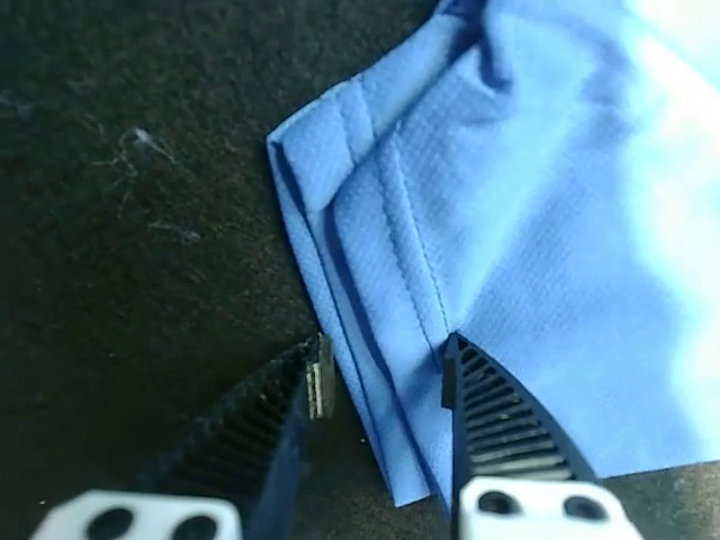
Question: Distance of the spot at pixel column 407, row 272 from the lens in cm? Answer in a sentence.
Answer: From the look of it, the spot at pixel column 407, row 272 is 13.3 centimeters from the camera.

Question: What's the camera's distance to the spot at pixel column 698, row 281 in cm? Answer in a sentence.
Answer: The spot at pixel column 698, row 281 has a depth from the camera of 13.1 centimeters.

Question: Could you estimate how far the spot at pixel column 577, row 173 is from the camera in cm? Answer in a sentence.
Answer: The spot at pixel column 577, row 173 lies at roughly 12.4 centimeters from the camera.

